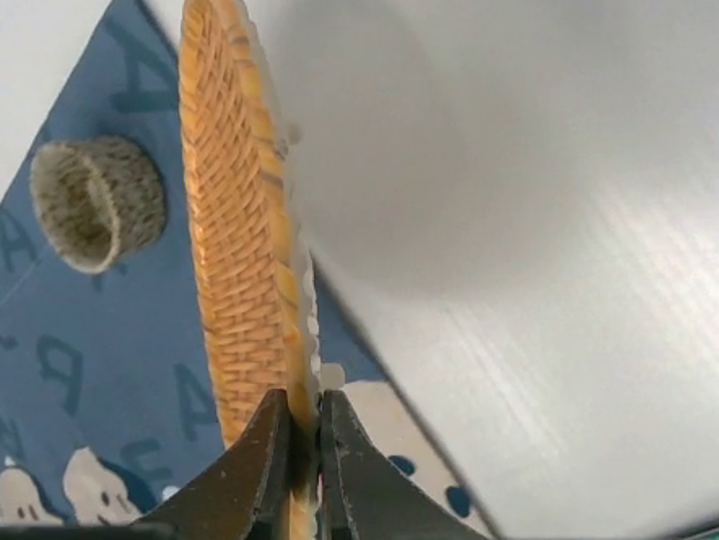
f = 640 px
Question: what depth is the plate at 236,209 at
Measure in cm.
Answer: 19.8 cm.

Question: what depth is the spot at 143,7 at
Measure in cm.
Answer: 31.5 cm.

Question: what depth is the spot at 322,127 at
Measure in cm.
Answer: 28.3 cm.

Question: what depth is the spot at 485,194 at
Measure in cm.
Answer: 25.3 cm.

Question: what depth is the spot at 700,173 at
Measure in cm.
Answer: 21.3 cm.

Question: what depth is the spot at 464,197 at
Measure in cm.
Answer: 25.8 cm.

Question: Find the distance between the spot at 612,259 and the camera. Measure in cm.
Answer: 23.6 cm.

